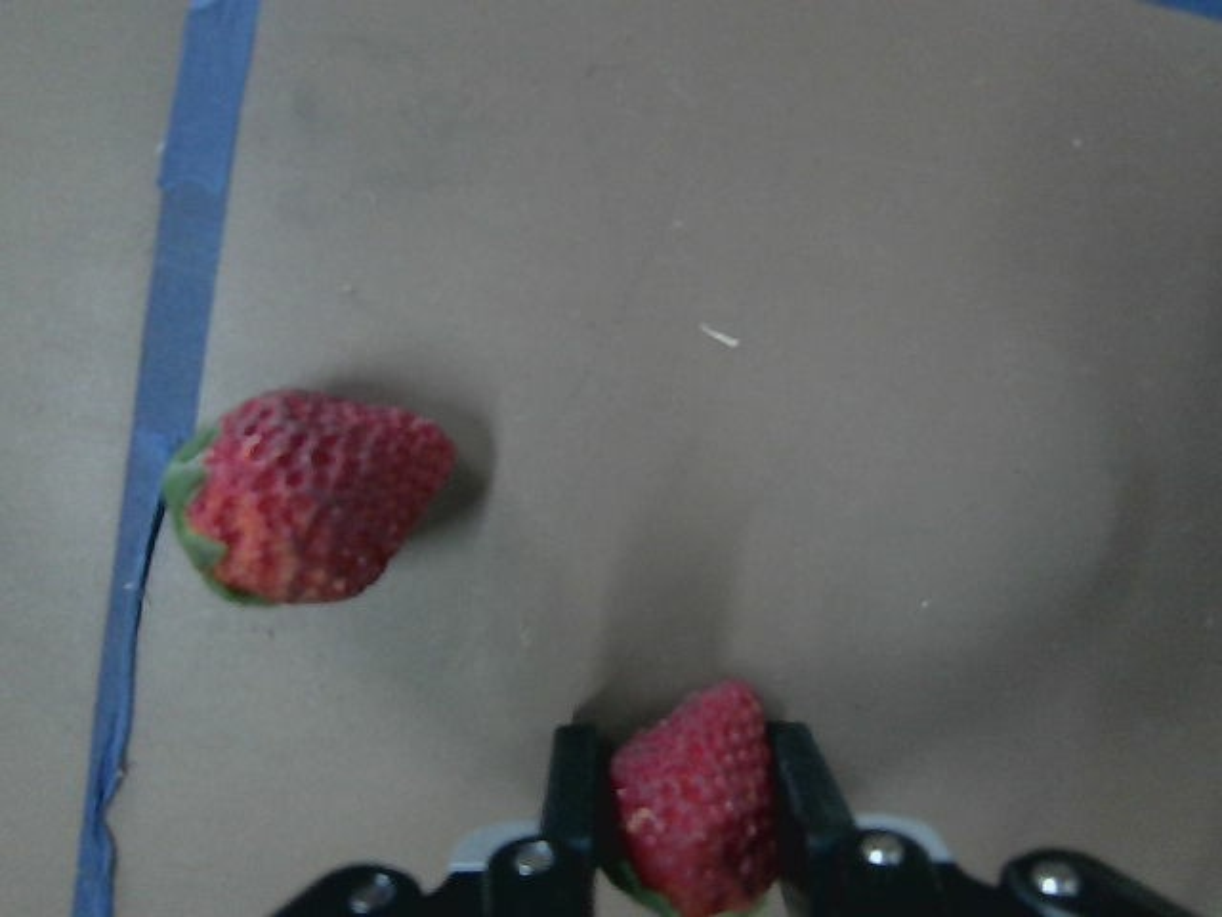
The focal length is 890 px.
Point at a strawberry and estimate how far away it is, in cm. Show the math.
Position in the image: (294, 497)
Endpoints: (166, 475), (415, 523)
Size in pixels = sqrt((415 - 166)^2 + (523 - 475)^2) = 254 px
True size ≈ 3.4 cm
Depth = focal length * true size / size in pixels = 890 * 3.4 / 254 = 11.9 cm
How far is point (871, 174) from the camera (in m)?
0.14
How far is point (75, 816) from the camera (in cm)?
15.9
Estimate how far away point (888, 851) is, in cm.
11.1
